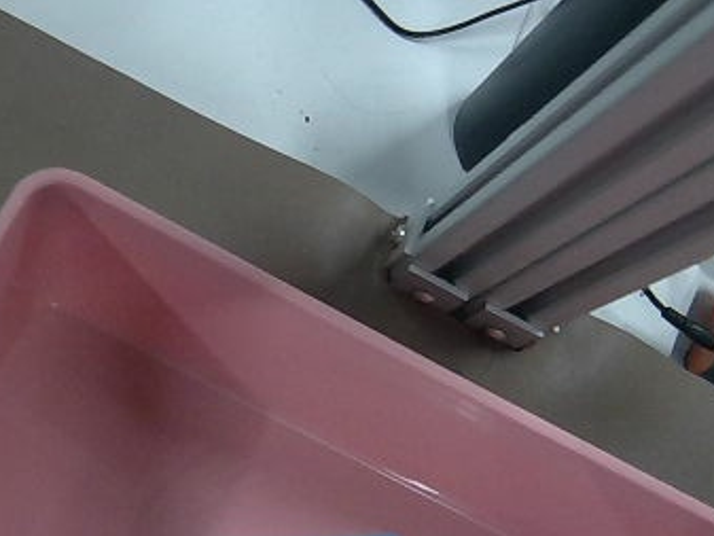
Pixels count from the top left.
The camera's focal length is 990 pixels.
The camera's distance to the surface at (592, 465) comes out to 29.8 cm.
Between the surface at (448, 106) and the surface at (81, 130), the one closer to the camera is the surface at (81, 130).
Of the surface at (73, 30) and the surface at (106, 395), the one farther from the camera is the surface at (73, 30).
